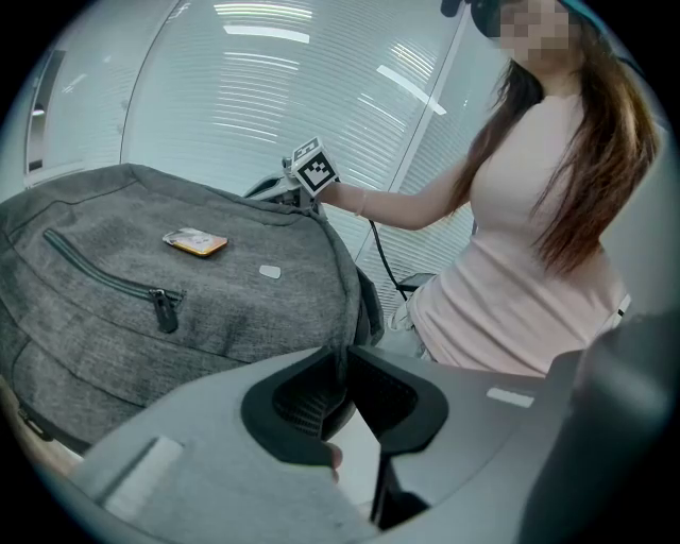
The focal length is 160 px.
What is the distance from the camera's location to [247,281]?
5.32 inches

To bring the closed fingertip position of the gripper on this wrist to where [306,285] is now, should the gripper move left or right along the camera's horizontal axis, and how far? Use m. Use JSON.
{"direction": "left", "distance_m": 0.041}

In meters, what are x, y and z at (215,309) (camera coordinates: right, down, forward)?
(-0.088, 0.028, 0.095)

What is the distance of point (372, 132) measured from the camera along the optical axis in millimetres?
443

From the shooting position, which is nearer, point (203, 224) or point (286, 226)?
point (203, 224)

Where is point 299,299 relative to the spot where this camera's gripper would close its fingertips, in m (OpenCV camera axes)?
(-0.044, -0.027, 0.029)

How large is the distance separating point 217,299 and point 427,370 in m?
0.14

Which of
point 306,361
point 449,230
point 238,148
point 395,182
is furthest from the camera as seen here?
point 449,230

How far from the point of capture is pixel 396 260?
77.0cm

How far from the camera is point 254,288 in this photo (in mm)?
131

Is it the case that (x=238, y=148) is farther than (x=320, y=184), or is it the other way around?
(x=238, y=148)

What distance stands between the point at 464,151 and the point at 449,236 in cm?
43.4

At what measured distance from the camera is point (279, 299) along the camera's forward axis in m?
0.13

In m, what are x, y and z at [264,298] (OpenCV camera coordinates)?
(-0.064, 0.024, 0.128)

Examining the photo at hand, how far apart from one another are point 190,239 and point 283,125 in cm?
49.0

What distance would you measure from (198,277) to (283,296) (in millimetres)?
76

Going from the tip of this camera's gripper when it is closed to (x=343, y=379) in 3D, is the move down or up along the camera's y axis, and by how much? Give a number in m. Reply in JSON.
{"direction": "down", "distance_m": 0.024}

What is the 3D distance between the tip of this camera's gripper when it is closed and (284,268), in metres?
0.10

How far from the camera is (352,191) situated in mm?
326

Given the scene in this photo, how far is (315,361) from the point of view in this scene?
0.273 feet

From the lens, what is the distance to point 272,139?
1.324 feet

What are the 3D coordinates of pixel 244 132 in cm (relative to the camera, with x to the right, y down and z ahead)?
(-29.8, -43.4, 36.8)

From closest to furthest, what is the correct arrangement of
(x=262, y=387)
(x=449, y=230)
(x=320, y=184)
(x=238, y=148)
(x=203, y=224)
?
1. (x=262, y=387)
2. (x=203, y=224)
3. (x=320, y=184)
4. (x=238, y=148)
5. (x=449, y=230)

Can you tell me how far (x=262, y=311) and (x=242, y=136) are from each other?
57.9 cm

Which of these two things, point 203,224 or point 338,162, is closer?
point 203,224

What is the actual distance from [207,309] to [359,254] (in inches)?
24.92

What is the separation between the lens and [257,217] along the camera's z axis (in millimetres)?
222
